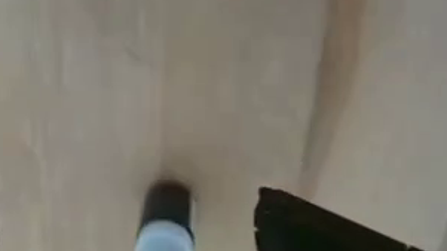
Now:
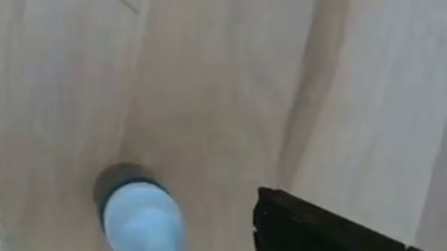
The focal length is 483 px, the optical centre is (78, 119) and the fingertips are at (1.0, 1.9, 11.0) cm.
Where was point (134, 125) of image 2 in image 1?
[167, 151]
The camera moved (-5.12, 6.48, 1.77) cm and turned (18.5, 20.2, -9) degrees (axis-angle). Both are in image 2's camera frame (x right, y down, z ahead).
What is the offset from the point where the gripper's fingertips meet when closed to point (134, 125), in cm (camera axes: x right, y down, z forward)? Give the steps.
Match in image 1: (167, 151)
Lens distortion: small
Without the rotation = (167, 151) rotated by (-18.5, -20.2, 9) degrees = (-26, 319)
Parallax in y = 319 - 125 = 194 px
Pixels from centre = 319 - 119 = 200 px
Depth = (focal length * move down - pixels from centre * move ahead) / parallax = (483 * 6.48 - 200 * 1.77) / 194 = (3129.84 - 354) / 194 = 2775.84 / 194 = 14.3 cm
Right of the camera = (x - centre x) * depth / focal length = (134 - 78) * 14.3 / 483 = 1.7 cm
Down from the camera = (y - centre y) * depth / focal length = (125 - 119) * 14.3 / 483 = 0.2 cm
Offset = (right, down, depth) - fingertips = (1.7, 0.2, 14.3) - (1.0, 1.9, 11.0) = (0.7, -1.7, 3.3) cm
Between the fingers? no
